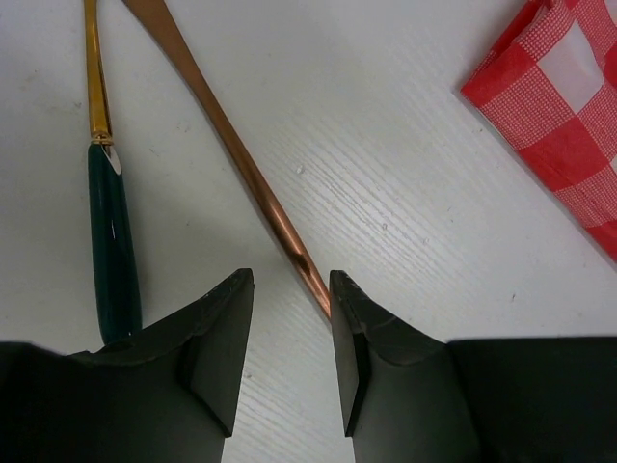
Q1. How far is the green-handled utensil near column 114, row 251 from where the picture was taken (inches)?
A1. 5.7 in.

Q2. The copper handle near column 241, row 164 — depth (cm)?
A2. 16.0 cm.

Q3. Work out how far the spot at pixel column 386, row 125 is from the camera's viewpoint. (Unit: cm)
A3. 17.4 cm.

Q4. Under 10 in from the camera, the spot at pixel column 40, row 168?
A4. Yes.

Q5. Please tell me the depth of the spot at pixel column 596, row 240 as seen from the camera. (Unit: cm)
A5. 21.2 cm.

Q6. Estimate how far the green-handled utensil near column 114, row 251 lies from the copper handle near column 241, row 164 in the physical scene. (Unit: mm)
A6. 61 mm.

